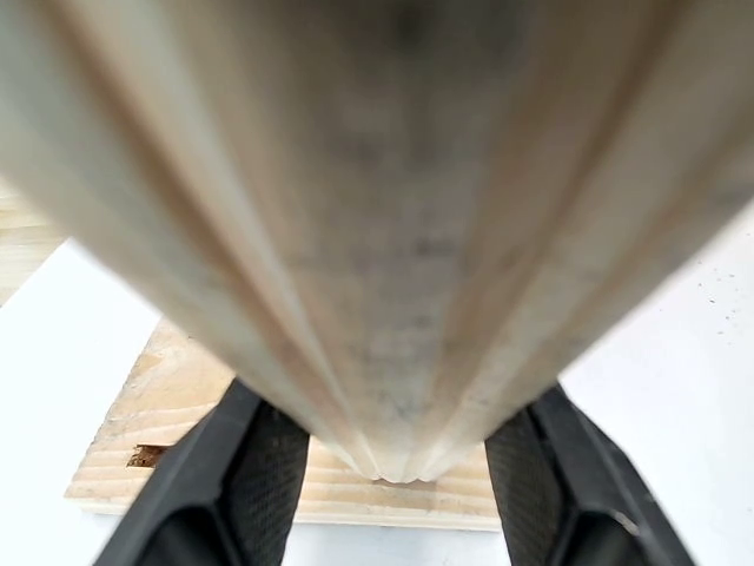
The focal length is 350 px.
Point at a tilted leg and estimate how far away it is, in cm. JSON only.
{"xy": [389, 212], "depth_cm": 3.6}
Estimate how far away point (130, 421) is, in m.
0.166
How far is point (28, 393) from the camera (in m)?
0.226
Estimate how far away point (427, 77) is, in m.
0.029
